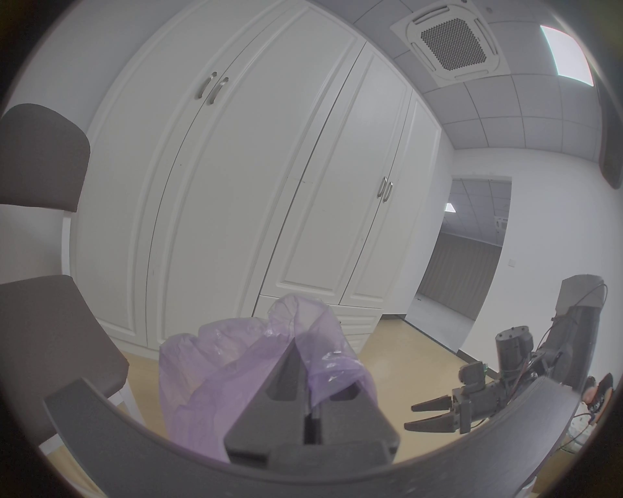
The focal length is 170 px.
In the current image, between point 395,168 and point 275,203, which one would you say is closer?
point 275,203

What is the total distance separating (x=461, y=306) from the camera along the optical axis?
4.455 metres

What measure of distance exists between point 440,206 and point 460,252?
15.692ft

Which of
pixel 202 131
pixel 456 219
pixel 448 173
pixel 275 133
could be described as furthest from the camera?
pixel 456 219

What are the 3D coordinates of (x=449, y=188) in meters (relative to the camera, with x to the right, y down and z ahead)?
(2.151, -0.937, 2.062)

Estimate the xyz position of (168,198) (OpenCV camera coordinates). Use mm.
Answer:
(-424, -150, 394)

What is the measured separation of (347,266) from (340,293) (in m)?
0.137

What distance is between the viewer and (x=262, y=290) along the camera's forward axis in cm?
60.6

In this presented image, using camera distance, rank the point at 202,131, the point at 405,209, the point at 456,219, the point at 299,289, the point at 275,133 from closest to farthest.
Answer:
the point at 202,131, the point at 275,133, the point at 299,289, the point at 405,209, the point at 456,219

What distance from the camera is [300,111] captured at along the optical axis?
1.603 feet

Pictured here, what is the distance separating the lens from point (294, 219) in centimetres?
59.0

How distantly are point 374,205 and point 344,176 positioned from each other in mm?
211

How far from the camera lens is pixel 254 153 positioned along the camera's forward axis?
1.549 feet

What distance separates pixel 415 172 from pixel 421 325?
2.565 meters

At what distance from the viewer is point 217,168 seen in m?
0.438

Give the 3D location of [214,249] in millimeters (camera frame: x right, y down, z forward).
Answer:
(-311, 0, 497)

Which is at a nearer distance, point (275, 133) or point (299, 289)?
point (275, 133)

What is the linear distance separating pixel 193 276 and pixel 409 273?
7.575ft

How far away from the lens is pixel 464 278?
15.308 ft

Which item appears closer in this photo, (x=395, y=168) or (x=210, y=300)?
(x=210, y=300)

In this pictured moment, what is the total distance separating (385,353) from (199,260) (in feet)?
5.090

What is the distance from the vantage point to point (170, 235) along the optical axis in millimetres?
422

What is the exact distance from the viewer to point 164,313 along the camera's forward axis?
17.99 inches
